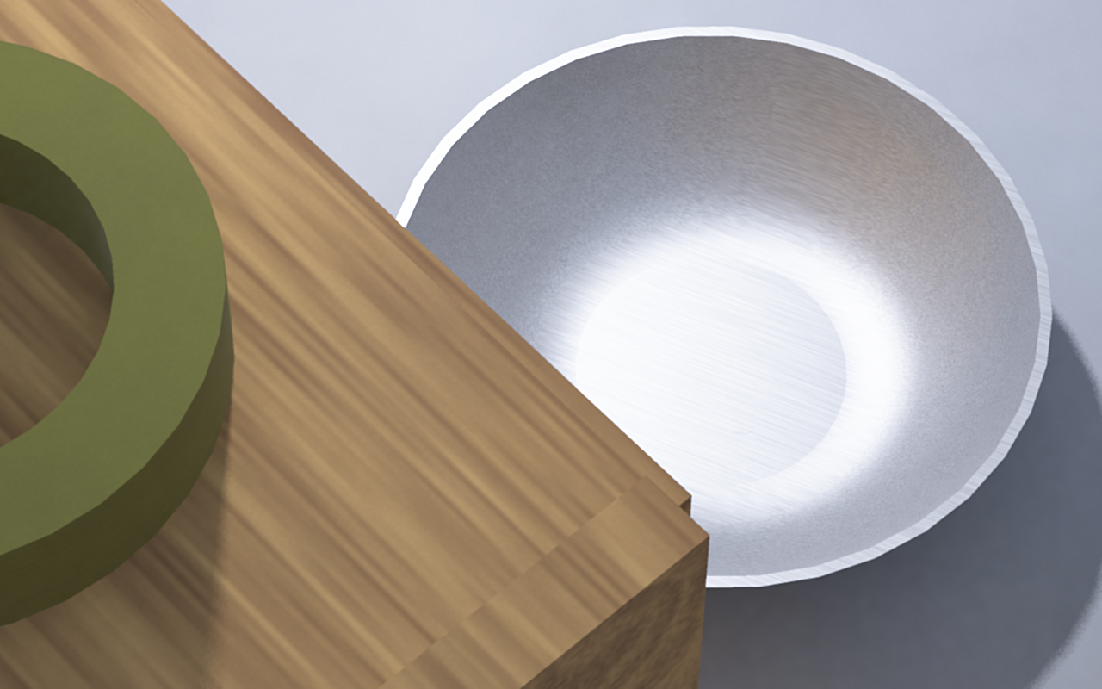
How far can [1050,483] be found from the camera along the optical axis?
3.297 ft

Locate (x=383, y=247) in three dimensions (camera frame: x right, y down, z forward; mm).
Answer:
(-31, -18, 718)

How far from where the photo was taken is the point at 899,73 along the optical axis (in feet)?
3.531

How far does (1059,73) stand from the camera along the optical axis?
107.6 cm

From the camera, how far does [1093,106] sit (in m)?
1.070

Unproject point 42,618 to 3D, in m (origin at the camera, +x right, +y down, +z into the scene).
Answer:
(-0.090, 0.048, 0.675)

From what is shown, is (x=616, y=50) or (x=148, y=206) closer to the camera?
(x=148, y=206)

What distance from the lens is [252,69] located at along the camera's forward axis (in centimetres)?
107.6

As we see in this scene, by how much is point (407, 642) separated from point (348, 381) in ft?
0.181

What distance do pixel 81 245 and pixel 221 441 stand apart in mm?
50

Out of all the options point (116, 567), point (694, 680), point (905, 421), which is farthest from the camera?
point (905, 421)

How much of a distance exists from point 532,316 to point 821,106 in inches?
3.84

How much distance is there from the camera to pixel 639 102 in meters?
1.039

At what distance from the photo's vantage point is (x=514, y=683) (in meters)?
0.668

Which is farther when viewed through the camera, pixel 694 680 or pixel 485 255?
pixel 485 255

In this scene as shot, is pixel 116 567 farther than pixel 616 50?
No

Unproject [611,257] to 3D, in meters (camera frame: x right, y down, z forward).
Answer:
(0.016, -0.024, 1.037)

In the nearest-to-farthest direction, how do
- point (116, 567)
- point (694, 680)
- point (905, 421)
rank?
point (116, 567), point (694, 680), point (905, 421)

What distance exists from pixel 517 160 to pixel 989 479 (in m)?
0.152

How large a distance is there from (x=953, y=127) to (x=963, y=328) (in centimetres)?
5.4

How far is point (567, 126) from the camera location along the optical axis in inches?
40.71

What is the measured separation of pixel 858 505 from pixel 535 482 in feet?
1.013

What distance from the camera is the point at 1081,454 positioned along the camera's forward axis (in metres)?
1.010
